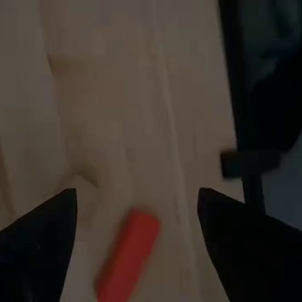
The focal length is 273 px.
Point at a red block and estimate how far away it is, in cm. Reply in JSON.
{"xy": [128, 246], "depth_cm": 22.6}
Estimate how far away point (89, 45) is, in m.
0.215
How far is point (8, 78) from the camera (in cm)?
20.1
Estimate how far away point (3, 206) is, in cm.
20.6
